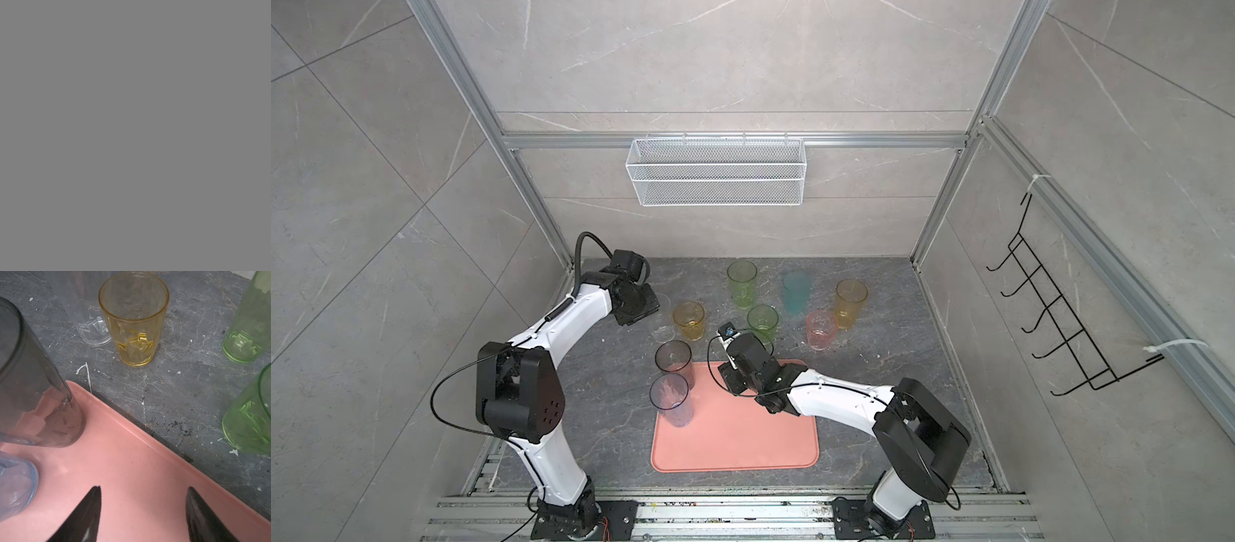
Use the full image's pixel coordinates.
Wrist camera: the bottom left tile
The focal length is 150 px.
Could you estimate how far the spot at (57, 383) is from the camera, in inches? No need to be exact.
5 in.
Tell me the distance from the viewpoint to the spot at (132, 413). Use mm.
Estimated at 221 mm.
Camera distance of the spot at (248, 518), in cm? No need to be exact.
It's roughly 16 cm from the lens.
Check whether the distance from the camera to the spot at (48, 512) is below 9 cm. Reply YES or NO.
NO
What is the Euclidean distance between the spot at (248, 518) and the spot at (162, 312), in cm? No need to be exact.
Looks like 24 cm.
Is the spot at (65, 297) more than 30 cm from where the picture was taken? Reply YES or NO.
NO
